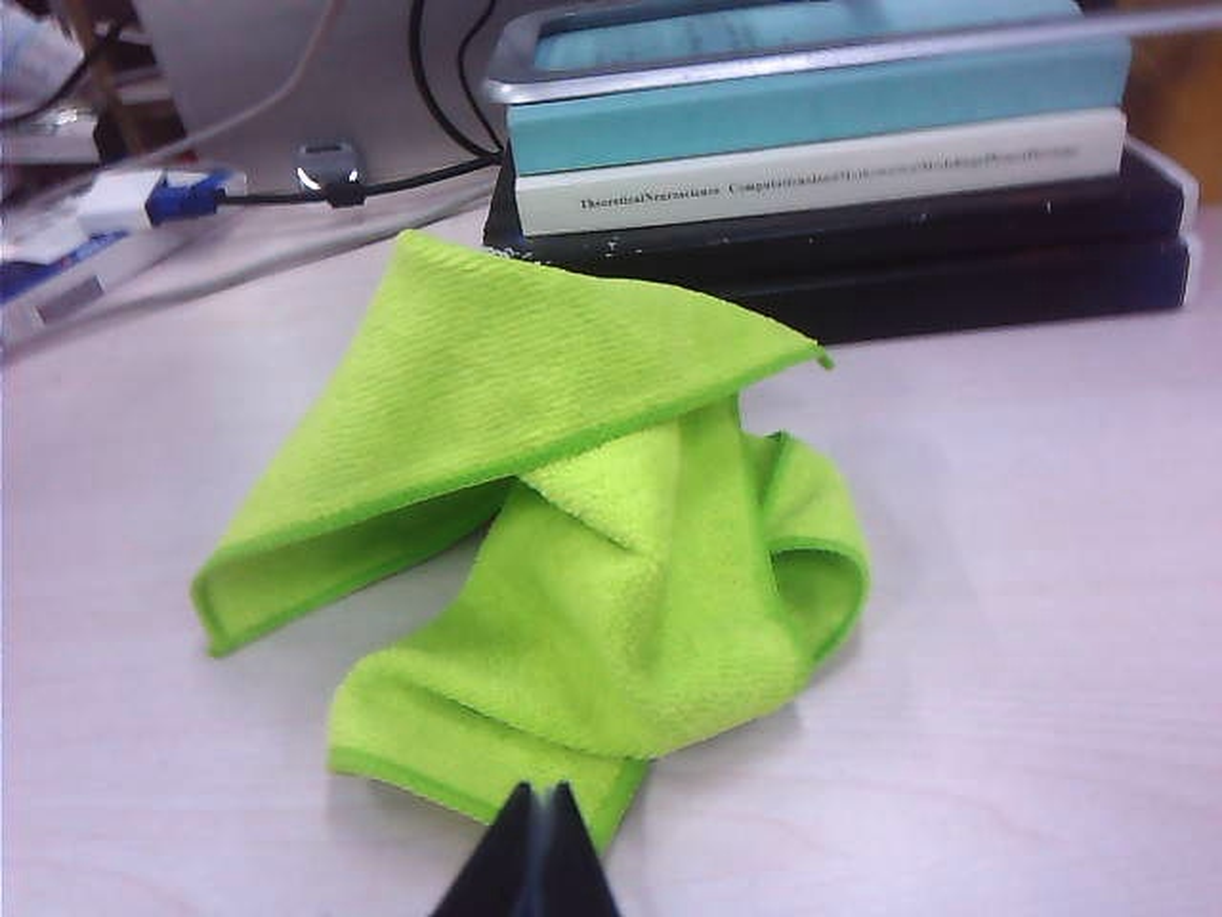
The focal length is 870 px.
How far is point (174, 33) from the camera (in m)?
0.546
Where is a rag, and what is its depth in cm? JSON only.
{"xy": [571, 533], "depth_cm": 21.9}
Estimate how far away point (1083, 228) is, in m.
0.353
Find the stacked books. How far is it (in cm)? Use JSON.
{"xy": [823, 153], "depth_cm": 35.9}
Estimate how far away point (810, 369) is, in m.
0.356
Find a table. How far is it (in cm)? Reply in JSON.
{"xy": [1030, 631], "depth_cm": 24.1}
